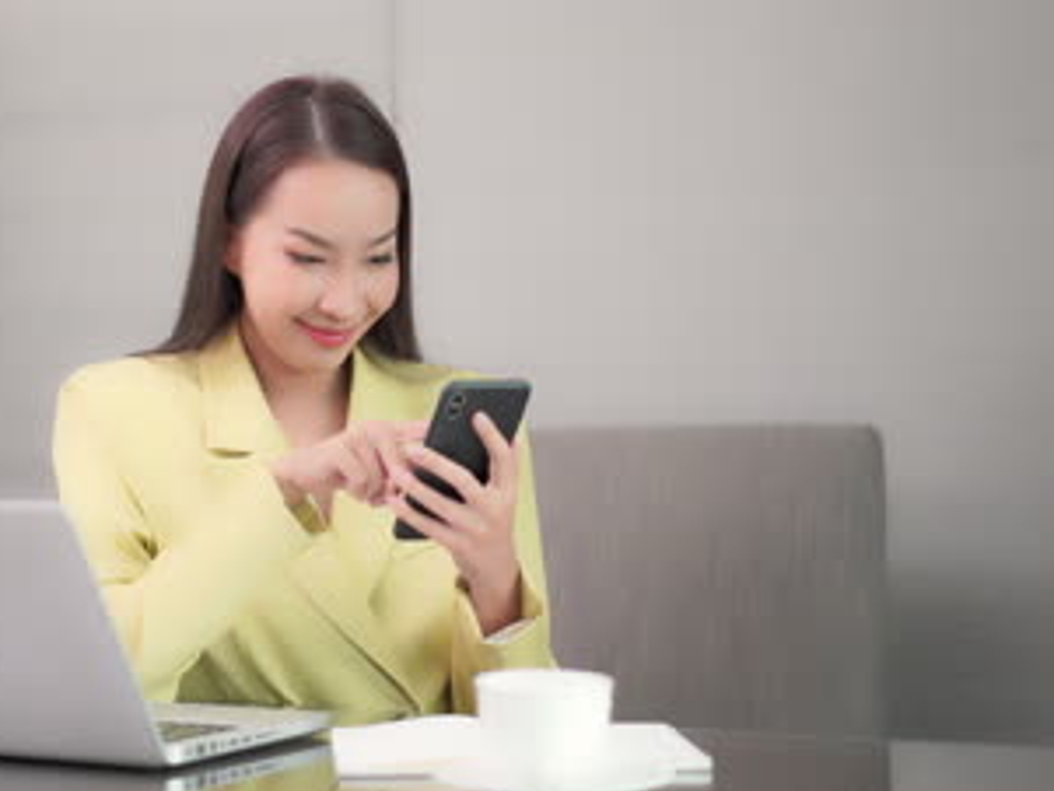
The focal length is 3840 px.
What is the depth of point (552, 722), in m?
2.34
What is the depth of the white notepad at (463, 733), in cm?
253.8
